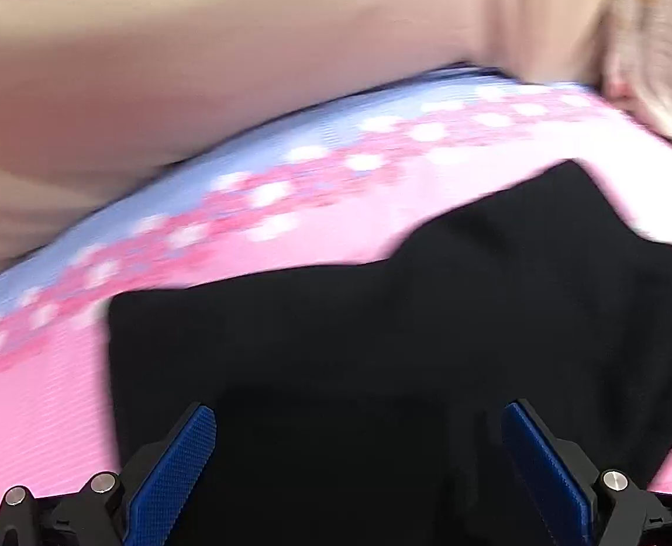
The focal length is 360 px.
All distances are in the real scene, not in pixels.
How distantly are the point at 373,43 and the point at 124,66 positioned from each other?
26.4 centimetres

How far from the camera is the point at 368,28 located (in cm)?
33.0

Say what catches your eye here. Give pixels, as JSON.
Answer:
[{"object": "pink bedspread", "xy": [5, 438]}, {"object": "black pants", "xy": [416, 367]}]

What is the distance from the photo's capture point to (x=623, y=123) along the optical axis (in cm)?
35.7

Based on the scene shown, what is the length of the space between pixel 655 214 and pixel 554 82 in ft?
1.11

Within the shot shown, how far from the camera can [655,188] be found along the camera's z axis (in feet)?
0.85

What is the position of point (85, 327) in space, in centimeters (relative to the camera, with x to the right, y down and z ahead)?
(-21.8, 4.1, 25.7)

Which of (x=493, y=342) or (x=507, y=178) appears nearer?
(x=493, y=342)

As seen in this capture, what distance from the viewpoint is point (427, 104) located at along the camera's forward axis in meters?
0.42

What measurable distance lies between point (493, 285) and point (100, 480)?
17.4 cm

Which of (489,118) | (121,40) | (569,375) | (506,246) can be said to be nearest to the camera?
(569,375)

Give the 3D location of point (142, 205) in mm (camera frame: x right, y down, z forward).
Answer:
(-226, -83, 376)

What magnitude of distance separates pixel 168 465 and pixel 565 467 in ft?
0.32

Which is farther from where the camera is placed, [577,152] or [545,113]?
[545,113]

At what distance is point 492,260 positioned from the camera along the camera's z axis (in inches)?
6.87

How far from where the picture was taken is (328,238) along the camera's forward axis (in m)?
0.27

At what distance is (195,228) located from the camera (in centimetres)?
31.9

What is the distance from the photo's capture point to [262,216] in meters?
0.31
